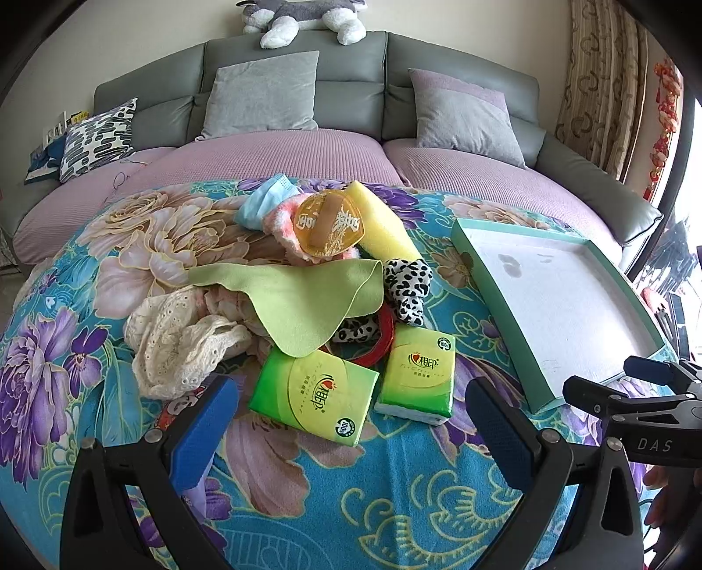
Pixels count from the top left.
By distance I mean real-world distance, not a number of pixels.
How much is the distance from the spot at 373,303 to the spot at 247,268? approx. 8.7 centimeters
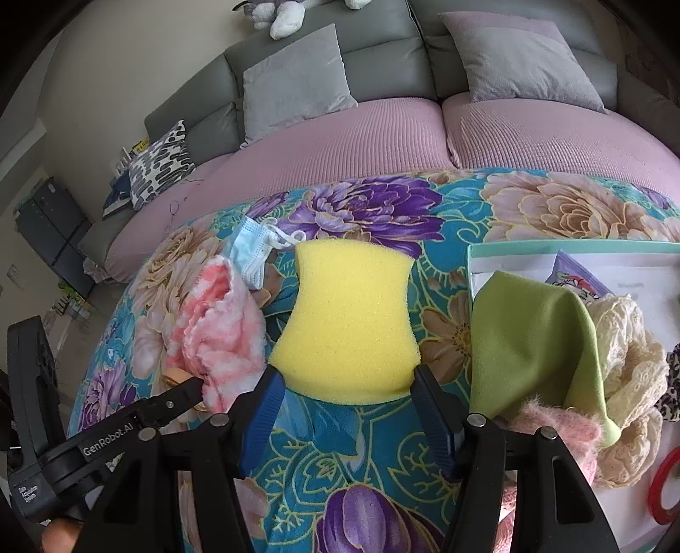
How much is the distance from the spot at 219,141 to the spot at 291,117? approx. 50.0 centimeters
